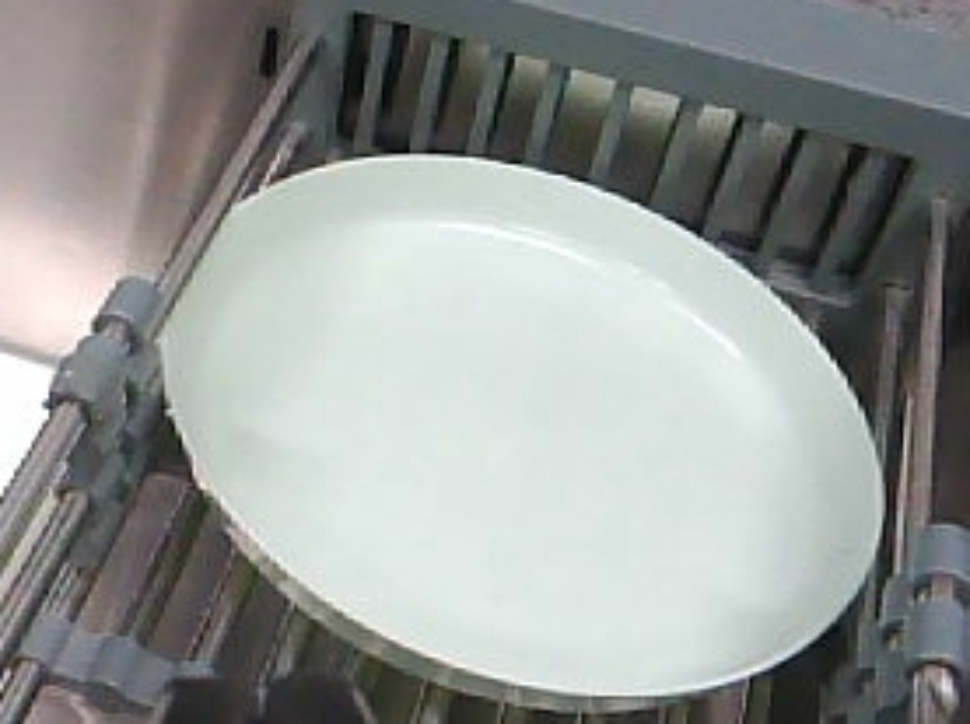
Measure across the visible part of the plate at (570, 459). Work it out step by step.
Real size ≈ 16.6 cm
Edge pixels: (191, 282), (851, 590)
Size in pixels = √((851 - 191)² + (590 - 282)²) = 728 px
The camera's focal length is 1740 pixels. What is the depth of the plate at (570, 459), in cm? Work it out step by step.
Depth = focal length × real size / size in pixels = 1740 × 16.6 / 728 = 39.7 cm
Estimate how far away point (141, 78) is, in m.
0.521
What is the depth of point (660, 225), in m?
0.475
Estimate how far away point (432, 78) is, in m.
0.481
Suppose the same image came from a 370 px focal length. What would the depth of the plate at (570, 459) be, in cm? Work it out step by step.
Depth = focal length × real size / size in pixels = 370 × 16.6 / 728 = 8.4 cm
